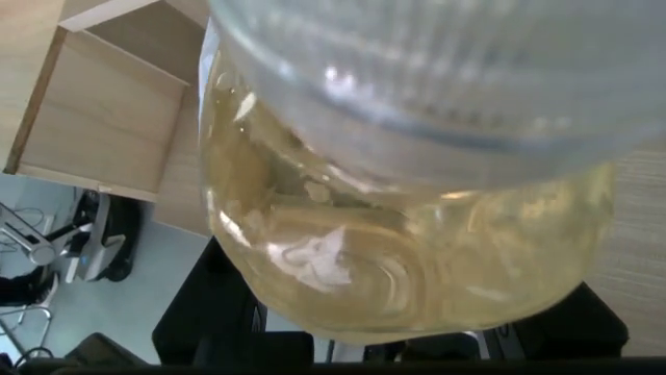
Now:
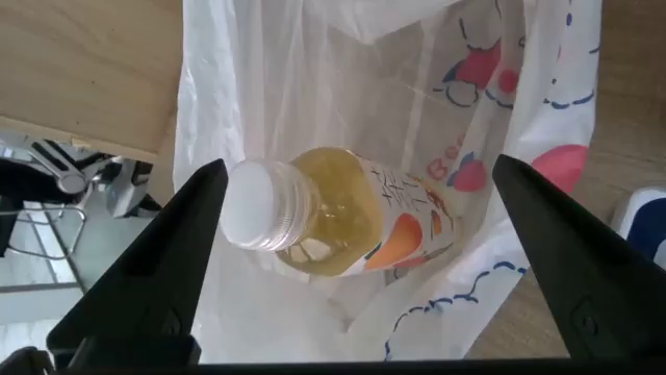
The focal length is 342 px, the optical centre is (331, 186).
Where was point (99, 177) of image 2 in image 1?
[67, 249]
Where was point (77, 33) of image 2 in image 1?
[98, 105]
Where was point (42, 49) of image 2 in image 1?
[75, 117]
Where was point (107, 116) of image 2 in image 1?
[117, 160]
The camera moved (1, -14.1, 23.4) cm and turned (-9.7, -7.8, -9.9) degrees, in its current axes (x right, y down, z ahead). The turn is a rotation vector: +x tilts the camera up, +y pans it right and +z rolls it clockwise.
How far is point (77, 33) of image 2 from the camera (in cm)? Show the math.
Match in image 1: (98, 105)
Lens distortion: small
With the camera's turn undone = (98, 105) rotated by (9.7, 7.8, 9.9) degrees = (170, 15)
Parallax in x = 170 − 77 = 93 px
Pixels from centre = 170 − 331 = -161 px
Depth = (focal length × move right − pixels from centre × move ahead) / parallax = (342 × 1 − (-161) × 23.4) / 93 = (342 − (-3767.4)) / 93 = 4109.4 / 93 = 44.2 cm
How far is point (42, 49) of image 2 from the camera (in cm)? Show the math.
Match in image 1: (75, 117)
Lens distortion: small
With the camera's turn undone = (75, 117) rotated by (9.7, 7.8, 9.9) degrees = (149, 24)
Parallax in x = 149 − 42 = 107 px
Pixels from centre = 149 − 331 = -182 px
Depth = (focal length × move right − pixels from centre × move ahead) / parallax = (342 × 1 − (-182) × 23.4) / 107 = (342 − (-4258.8)) / 107 = 4600.8 / 107 = 43.0 cm
